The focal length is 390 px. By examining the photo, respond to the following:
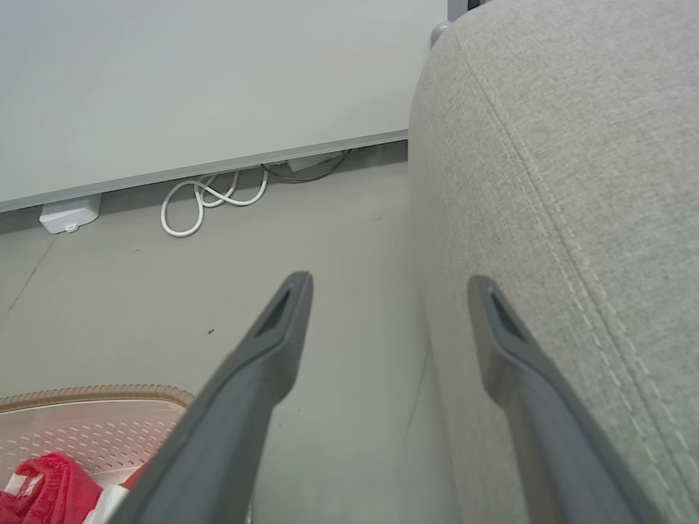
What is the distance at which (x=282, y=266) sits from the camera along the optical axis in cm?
61.7

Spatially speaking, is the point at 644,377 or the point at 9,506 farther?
the point at 9,506

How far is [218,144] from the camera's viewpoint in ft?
2.220

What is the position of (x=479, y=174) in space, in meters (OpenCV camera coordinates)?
(0.067, -0.045, 0.195)

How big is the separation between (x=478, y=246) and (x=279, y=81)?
20.71 inches

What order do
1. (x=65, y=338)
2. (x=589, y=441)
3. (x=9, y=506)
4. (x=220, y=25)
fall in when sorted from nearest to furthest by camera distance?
(x=589, y=441) < (x=9, y=506) < (x=220, y=25) < (x=65, y=338)

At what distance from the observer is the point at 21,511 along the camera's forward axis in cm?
34.3

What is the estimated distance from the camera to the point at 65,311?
634mm

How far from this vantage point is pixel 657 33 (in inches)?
7.12

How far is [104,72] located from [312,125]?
30.0cm

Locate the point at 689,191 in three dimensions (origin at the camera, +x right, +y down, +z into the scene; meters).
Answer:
(0.115, -0.024, 0.118)

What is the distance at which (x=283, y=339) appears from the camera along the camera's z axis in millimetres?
85

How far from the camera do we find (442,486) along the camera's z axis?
381 millimetres

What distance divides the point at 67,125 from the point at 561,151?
0.725 metres

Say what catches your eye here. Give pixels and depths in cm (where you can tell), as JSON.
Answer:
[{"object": "seat", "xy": [684, 220], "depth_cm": 11.4}, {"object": "small white box", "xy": [69, 216], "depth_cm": 76.2}, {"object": "coiled white cable", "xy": [209, 200]}]

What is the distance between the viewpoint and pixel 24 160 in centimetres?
67.5

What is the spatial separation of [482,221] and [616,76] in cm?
9.3

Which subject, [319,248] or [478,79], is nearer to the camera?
[478,79]
